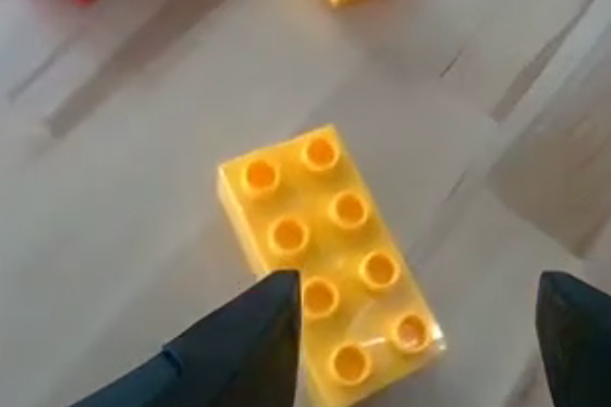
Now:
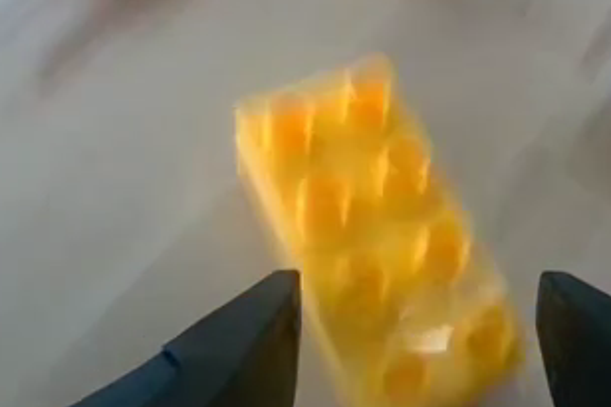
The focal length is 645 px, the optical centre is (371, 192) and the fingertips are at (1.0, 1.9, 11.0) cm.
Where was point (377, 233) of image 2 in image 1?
[331, 257]
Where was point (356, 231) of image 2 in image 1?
[314, 256]
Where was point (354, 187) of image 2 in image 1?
[312, 223]
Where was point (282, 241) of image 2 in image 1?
[255, 263]
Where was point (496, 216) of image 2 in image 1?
[424, 240]
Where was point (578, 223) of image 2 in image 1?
[490, 244]
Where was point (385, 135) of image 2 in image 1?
[336, 183]
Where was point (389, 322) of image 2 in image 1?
[337, 324]
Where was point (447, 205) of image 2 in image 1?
[384, 235]
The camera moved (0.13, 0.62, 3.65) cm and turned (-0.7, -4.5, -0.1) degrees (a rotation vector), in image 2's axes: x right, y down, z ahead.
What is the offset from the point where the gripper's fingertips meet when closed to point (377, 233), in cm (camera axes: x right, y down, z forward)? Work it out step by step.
Same point in image 1: (331, 257)
Lens distortion: small
Corrected for the turn = (331, 257) rotated by (0.7, 4.5, 0.1) degrees = (382, 249)
Parallax in y = 249 − 233 = 16 px
Pixels from centre = 249 − 192 = 57 px
Depth = (focal length × move down − pixels from centre × move ahead) / parallax = (645 × 0.62 − 57 × 3.65) / 16 = (399.9 − 208.05) / 16 = 191.85 / 16 = 12.0 cm
Right of the camera = (x − centre x) × depth / focal length = (377 − 371) × 12.0 / 645 = 0.1 cm
Down from the camera = (y − centre y) × depth / focal length = (233 − 192) × 12.0 / 645 = 0.8 cm
Offset = (right, down, depth) − fingertips = (0.1, 0.8, 12.0) − (1.0, 1.9, 11.0) = (-0.9, -1.1, 1.0) cm
If I closed now, would that point be between the fingertips? maybe
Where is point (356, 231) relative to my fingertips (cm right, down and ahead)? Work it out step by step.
Same point in image 1: (314, 256)
Lens distortion: small
Corrected for the turn = (314, 256) rotated by (0.7, 4.5, 0.1) degrees = (365, 248)
Parallax in y = 248 − 231 = 17 px
Pixels from centre = 248 − 192 = 56 px
Depth = (focal length × move down − pixels from centre × move ahead) / parallax = (645 × 0.62 − 56 × 3.65) / 17 = (399.9 − 204.4) / 17 = 195.5 / 17 = 11.5 cm
Right of the camera = (x − centre x) × depth / focal length = (356 − 371) × 11.5 / 645 = -0.3 cm
Down from the camera = (y − centre y) × depth / focal length = (231 − 192) × 11.5 / 645 = 0.7 cm
Offset = (right, down, depth) − fingertips = (-0.3, 0.7, 11.5) − (1.0, 1.9, 11.0) = (-1.3, -1.2, 0.5) cm
If I closed now, would that point be between the fingertips? maybe
